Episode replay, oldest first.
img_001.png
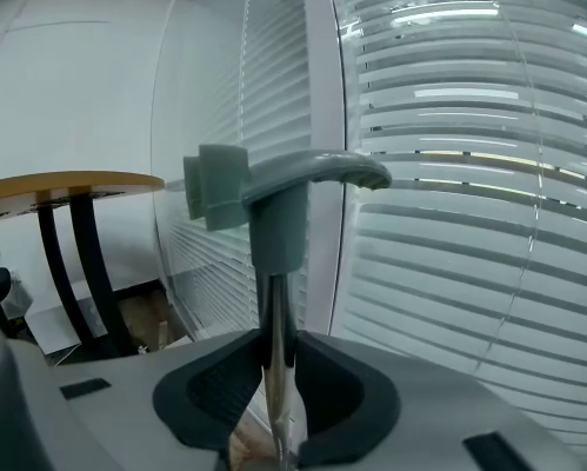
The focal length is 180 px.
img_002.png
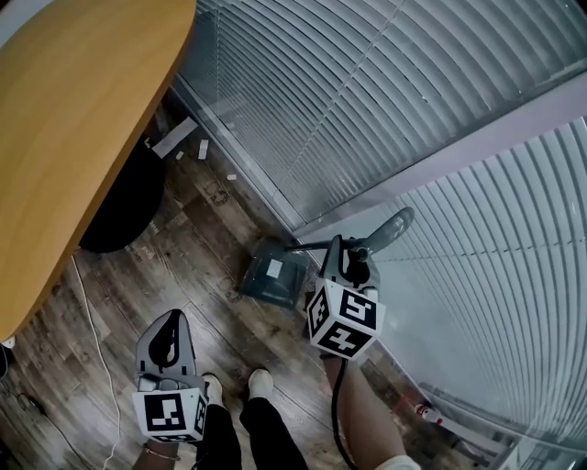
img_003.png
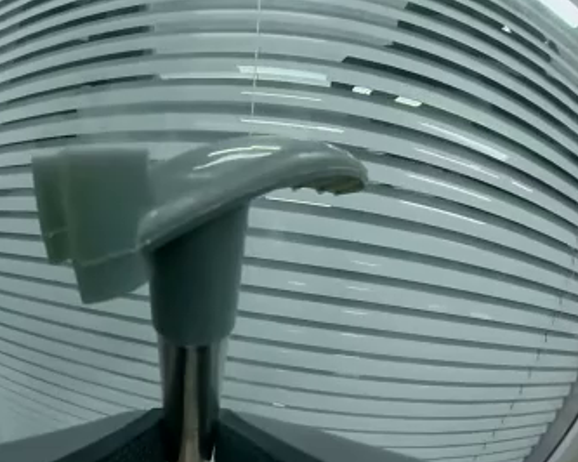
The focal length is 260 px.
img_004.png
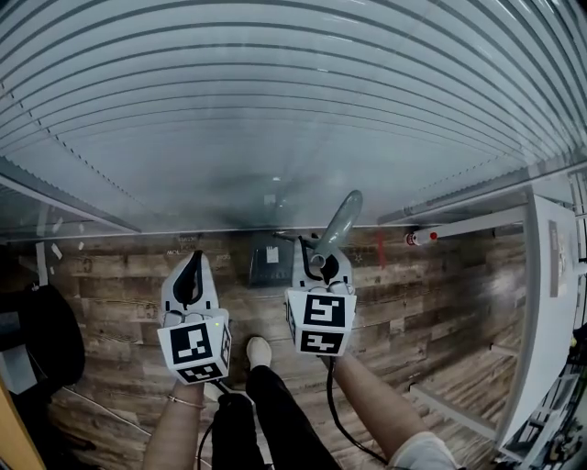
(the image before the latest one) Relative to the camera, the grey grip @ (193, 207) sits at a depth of 6.0 cm.
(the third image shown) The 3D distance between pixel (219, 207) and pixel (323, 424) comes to 25.3 cm.
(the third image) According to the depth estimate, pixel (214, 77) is 17.6 cm from the camera.
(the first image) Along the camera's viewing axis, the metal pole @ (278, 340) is 8.5 cm out.
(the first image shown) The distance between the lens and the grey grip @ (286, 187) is 6.6 cm.
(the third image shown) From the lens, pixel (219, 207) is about 6.3 cm away.
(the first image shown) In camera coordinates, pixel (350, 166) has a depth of 7.2 cm.
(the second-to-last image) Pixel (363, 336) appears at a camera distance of 21.3 cm.
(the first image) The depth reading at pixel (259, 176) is 6.5 cm.
